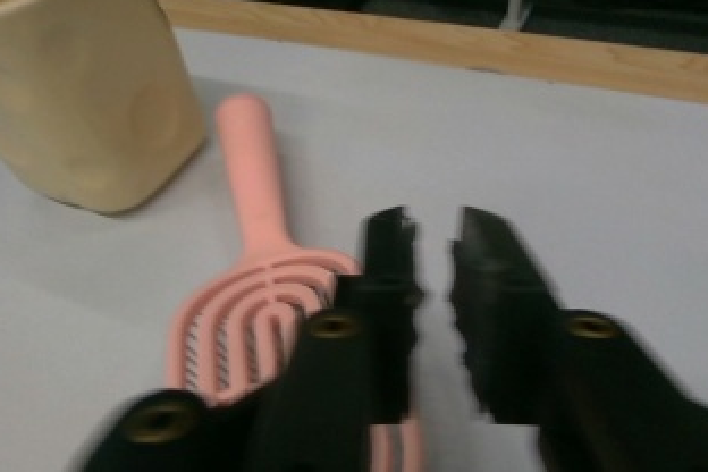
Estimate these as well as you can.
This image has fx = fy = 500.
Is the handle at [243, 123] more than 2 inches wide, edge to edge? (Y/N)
N.
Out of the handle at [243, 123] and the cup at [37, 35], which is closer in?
cup
